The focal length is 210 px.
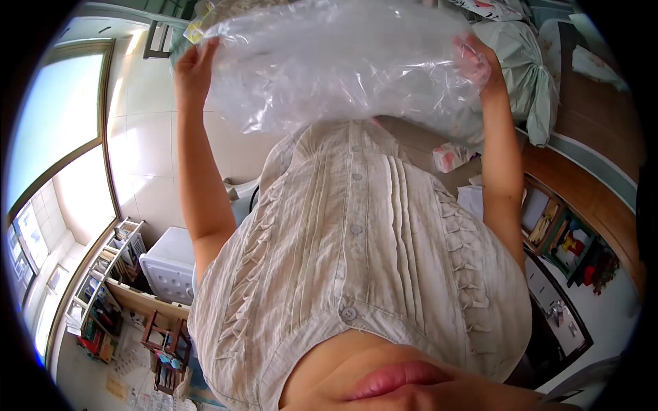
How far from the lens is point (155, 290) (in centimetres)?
116.8

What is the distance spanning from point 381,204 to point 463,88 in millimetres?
219

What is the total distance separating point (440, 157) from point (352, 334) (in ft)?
4.890

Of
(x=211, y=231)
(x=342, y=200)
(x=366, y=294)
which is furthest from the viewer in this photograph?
(x=211, y=231)

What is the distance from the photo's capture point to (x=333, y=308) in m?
0.166

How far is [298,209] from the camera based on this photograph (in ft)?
0.827

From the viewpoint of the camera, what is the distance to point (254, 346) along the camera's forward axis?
15.8 centimetres

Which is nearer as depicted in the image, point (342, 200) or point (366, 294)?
point (366, 294)

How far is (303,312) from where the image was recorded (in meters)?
0.168

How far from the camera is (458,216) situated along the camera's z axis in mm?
219

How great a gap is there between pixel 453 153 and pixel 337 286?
153.1 centimetres

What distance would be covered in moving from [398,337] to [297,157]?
327 millimetres

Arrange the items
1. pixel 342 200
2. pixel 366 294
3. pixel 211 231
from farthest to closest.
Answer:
1. pixel 211 231
2. pixel 342 200
3. pixel 366 294

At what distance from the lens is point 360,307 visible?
163 mm

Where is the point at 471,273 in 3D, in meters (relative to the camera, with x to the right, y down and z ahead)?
(0.150, 0.064, 0.184)

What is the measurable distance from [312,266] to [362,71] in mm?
310

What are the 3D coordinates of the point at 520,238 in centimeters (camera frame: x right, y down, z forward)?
(29.0, 3.9, 22.2)

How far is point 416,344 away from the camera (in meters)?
0.139

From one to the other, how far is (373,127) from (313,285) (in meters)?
0.355

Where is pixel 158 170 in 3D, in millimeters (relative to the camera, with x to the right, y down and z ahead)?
(-2138, -528, 1917)

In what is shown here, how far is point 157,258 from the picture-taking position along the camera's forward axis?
3.518 feet
